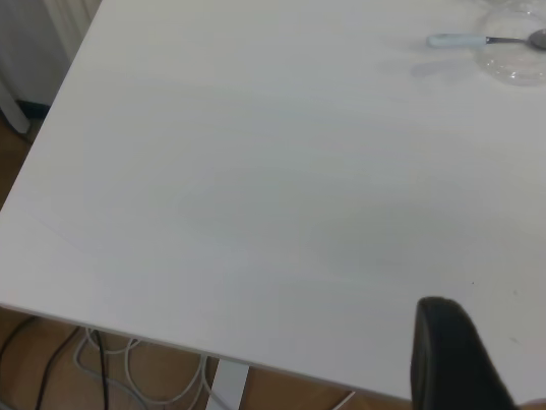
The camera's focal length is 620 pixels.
<question>Next: depth of pixel 62,382 minus depth of the spoon at 483,41. Say it as you would aloud.</question>
<answer>seventy-nine centimetres</answer>
<question>the depth at pixel 403,247? Say it as you would aloud.</question>
<answer>fifty centimetres</answer>
<question>Say which is more distant from the camera: pixel 361,25 or pixel 258,360.</question>
<answer>pixel 361,25</answer>
<question>Find the real distance, not the image one, between pixel 258,360 and the spoon at 483,41. Say it as you would aloud.</question>
<answer>thirty-five centimetres</answer>
<question>i need the depth for pixel 348,350
Say it as you would aloud.</question>
<answer>forty-seven centimetres</answer>
